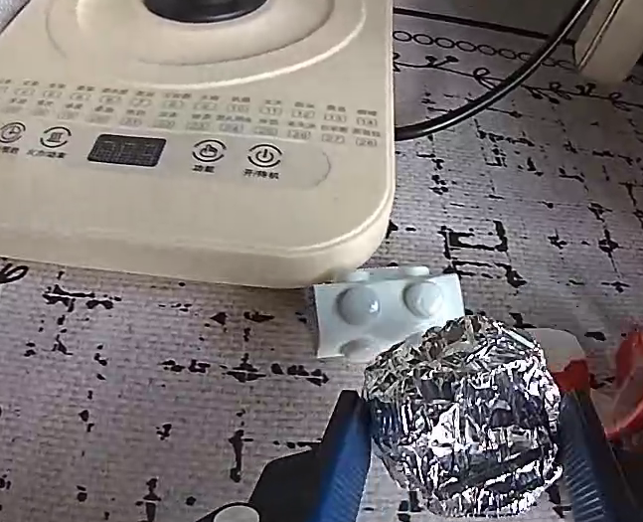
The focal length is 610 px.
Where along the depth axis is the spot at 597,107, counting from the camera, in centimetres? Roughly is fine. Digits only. 29
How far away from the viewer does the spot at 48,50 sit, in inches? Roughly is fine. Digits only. 9
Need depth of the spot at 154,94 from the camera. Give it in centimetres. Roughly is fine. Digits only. 21
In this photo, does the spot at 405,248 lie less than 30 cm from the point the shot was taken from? yes
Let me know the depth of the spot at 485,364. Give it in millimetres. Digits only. 112
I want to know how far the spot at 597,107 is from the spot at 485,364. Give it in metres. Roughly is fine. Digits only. 0.23
